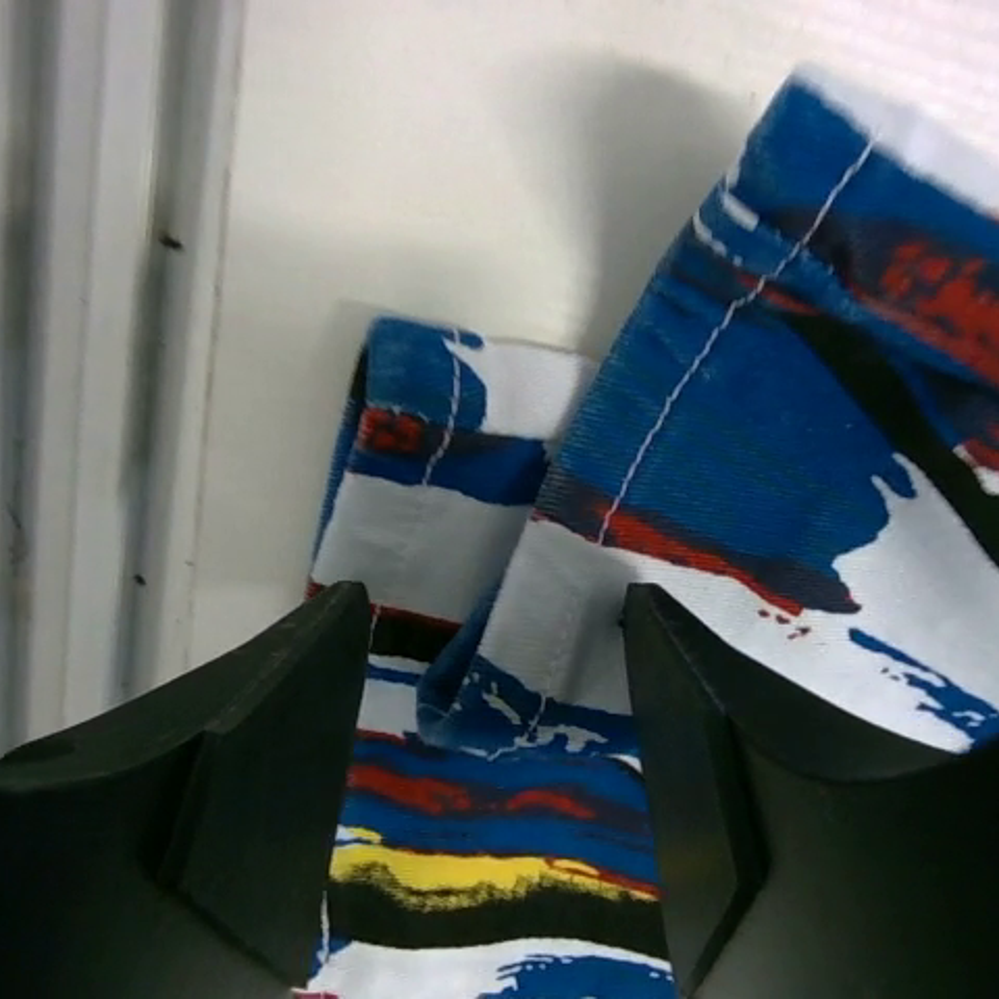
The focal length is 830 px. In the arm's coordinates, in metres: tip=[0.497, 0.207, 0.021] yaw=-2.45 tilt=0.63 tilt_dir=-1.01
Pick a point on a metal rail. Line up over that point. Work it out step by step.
Metal rail: at (61, 417)
Where the gripper would land: (482, 589)
Gap right in the image ≈ -0.077 m
Gap up in the image ≈ 0.030 m
Image right, in the arm's axes = (cos(yaw), sin(yaw)) = (cos(-2.45), sin(-2.45)) = (-0.770, -0.638)
Image up, in the arm's axes = (-sin(yaw), cos(yaw)) = (0.638, -0.770)
Move = gap right * image right + gap up * image up = -0.077 * (-0.770, -0.638) + 0.030 * (0.638, -0.770) = (0.078, 0.026) m
Target = tip + move = (0.497, 0.207) + (0.078, 0.026) = (0.575, 0.233) m
Distance to move = sqrt(0.078^2 + 0.026^2) = 0.082 m
Already lined up (within 0.02 m)? 0.082 >= 0.02, so no
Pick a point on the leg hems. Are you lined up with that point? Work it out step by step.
Leg hems: at (729, 460)
Where the gripper would land: (482, 589)
Gap right in the image ≈ 0.043 m
Gap up in the image ≈ 0.024 m
Image right, in the arm's axes = (cos(yaw), sin(yaw)) = (cos(-2.45), sin(-2.45)) = (-0.770, -0.638)
Image up, in the arm's axes = (-sin(yaw), cos(yaw)) = (0.638, -0.770)
Move = gap right * image right + gap up * image up = 0.043 * (-0.770, -0.638) + 0.024 * (0.638, -0.770) = (-0.018, -0.046) m
Target = tip + move = (0.497, 0.207) + (-0.018, -0.046) = (0.479, 0.161) m
Distance to move = sqrt((-0.018)^2 + (-0.046)^2) = 0.049 m
Lined up (within 0.02 m)? 0.049 >= 0.02, so no
